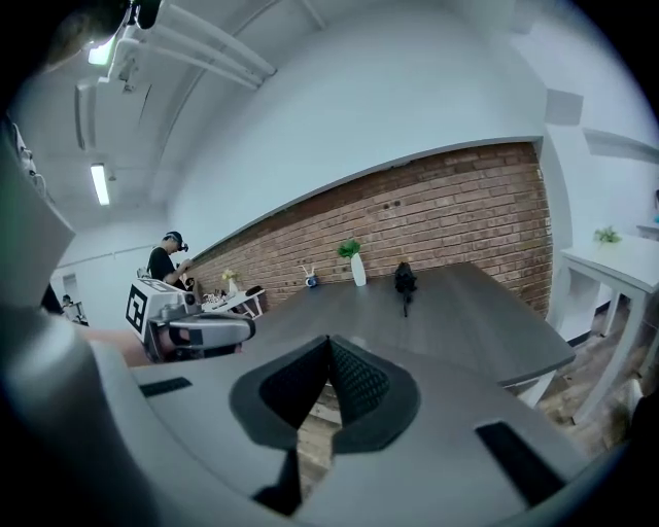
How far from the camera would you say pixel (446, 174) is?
29.0 inches
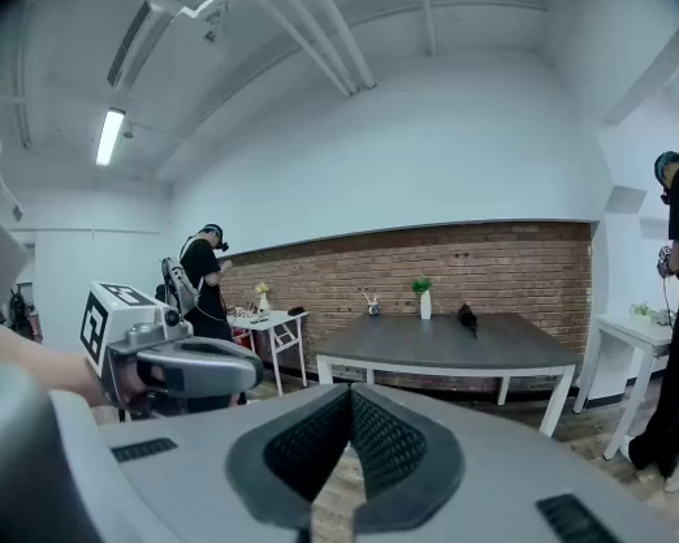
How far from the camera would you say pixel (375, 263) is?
64.2 inches
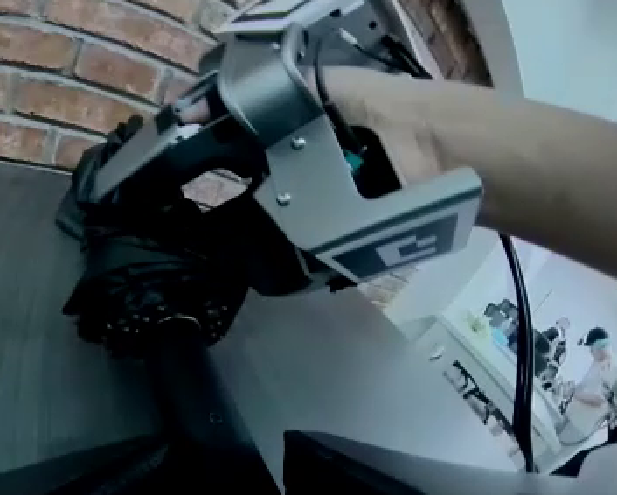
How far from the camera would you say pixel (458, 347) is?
35.4 inches
